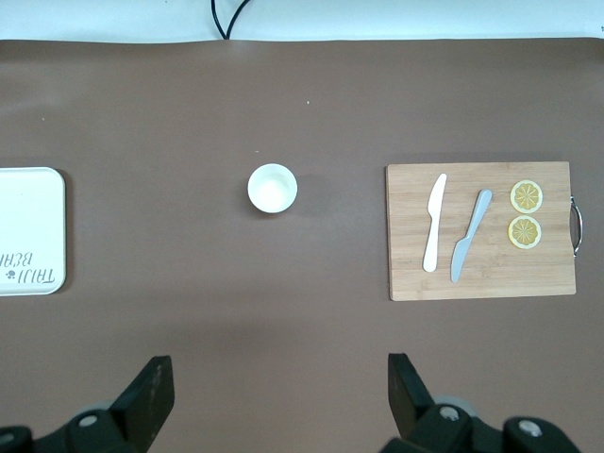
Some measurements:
- the spot at pixel (259,179) vs the spot at pixel (147,399), which is further away
- The spot at pixel (259,179).
- what depth is the spot at pixel (140,368) at
- Around 0.627 metres.
- How far off is the spot at pixel (147,399) from the spot at pixel (555,333)?
- Around 0.736 metres.
